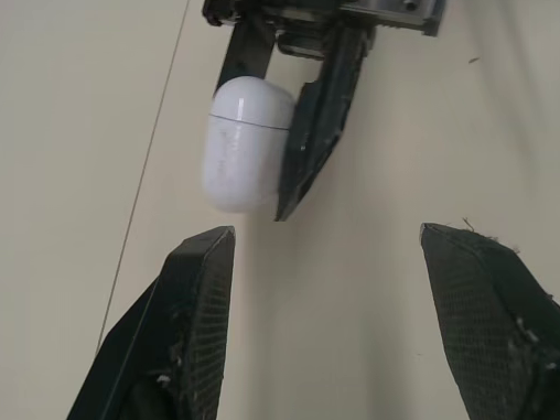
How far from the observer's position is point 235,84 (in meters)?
0.153

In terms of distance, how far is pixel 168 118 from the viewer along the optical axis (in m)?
0.330

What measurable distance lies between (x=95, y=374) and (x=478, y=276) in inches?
2.46

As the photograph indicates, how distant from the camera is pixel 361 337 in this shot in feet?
0.710

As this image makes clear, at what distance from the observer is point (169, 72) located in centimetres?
35.2

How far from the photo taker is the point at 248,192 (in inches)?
5.94

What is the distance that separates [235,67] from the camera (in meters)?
0.172

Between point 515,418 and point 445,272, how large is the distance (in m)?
0.032

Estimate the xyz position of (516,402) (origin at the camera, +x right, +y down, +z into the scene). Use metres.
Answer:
(0.035, 0.029, 0.062)

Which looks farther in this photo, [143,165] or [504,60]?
[143,165]

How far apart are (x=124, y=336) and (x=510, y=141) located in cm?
22.9

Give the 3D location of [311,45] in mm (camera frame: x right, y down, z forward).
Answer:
(13, -70, 183)

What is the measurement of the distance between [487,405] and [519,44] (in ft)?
0.818

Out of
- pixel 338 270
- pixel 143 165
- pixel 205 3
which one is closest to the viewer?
pixel 205 3

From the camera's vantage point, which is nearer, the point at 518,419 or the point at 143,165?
the point at 518,419

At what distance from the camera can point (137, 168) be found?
32.0 cm

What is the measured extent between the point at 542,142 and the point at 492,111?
0.032 metres

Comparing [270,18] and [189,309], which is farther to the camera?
[270,18]

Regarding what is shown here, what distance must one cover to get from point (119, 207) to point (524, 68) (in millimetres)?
277

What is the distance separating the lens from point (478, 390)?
2.91 inches

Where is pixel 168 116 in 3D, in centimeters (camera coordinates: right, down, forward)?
(-8.5, -7.1, 33.1)

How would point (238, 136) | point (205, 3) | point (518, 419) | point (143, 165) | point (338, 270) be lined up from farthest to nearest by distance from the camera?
1. point (143, 165)
2. point (338, 270)
3. point (205, 3)
4. point (238, 136)
5. point (518, 419)

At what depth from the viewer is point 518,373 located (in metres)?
0.061
